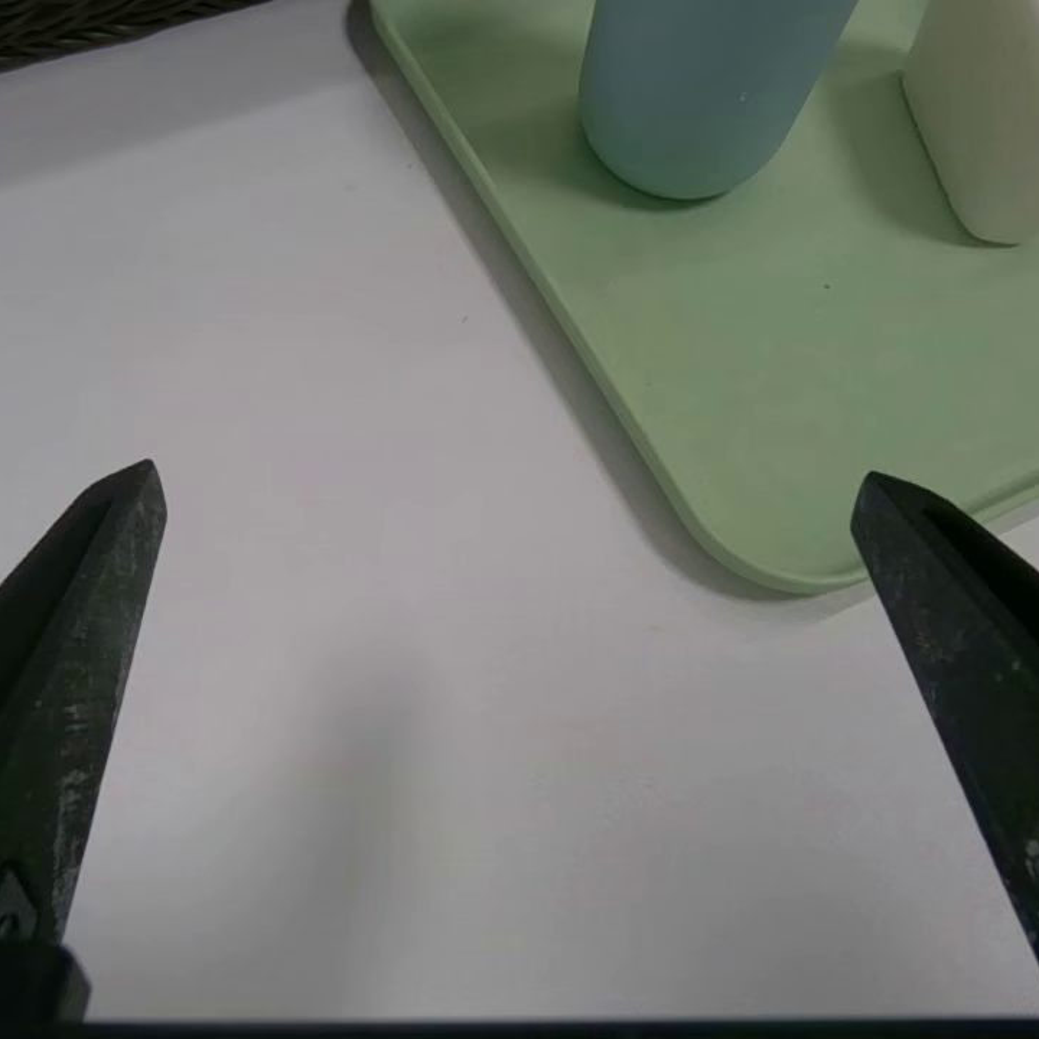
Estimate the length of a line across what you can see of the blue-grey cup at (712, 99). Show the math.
Physical span ≈ 6.5 cm
Edges: (580, 99), (805, 99)
Apparent span = 805 - 580 = 225 px
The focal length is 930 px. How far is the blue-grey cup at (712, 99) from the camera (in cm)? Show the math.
Depth = focal length * physical span / apparent span = 930 * 6.5 / 225 = 26.9 cm
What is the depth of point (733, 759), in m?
0.22
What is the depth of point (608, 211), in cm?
29.1
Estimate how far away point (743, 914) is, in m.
0.21
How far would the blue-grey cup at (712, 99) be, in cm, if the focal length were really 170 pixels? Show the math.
Depth = focal length * physical span / apparent span = 170 * 6.5 / 225 = 4.9 cm
